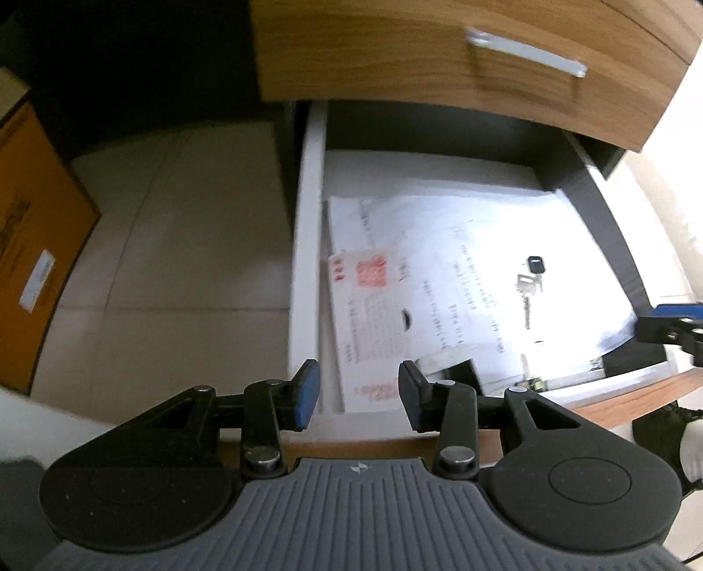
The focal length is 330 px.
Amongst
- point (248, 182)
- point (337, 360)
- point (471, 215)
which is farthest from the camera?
point (248, 182)

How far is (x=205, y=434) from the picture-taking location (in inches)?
2.74

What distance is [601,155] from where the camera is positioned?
28.7 centimetres

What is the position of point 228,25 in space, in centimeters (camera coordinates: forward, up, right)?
(41.8, 47.1, -23.8)

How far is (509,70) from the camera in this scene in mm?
192

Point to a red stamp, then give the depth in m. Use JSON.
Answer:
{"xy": [372, 272], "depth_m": 0.302}

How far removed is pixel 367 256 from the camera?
0.309 m

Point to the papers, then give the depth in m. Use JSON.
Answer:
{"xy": [476, 256], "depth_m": 0.325}

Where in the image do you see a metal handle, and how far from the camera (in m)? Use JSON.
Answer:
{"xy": [527, 55], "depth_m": 0.166}

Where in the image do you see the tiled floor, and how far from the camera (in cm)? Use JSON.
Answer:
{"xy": [184, 246], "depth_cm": 45.9}

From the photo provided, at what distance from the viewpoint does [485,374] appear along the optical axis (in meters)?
0.268

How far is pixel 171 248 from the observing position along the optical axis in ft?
1.497

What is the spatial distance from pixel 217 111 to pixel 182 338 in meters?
0.492

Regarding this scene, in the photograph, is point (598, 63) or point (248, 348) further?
point (248, 348)

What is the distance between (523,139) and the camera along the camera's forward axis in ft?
1.207

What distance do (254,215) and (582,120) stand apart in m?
0.460

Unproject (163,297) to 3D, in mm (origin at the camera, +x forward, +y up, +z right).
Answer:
(416, -15, -285)

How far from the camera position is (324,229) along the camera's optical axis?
1.047 ft

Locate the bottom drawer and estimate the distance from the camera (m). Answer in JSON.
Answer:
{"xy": [308, 246], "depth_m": 0.211}

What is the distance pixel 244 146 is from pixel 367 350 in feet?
1.660

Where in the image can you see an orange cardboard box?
(30,246)

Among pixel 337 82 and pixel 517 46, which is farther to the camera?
pixel 337 82

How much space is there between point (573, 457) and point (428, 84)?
0.245 metres
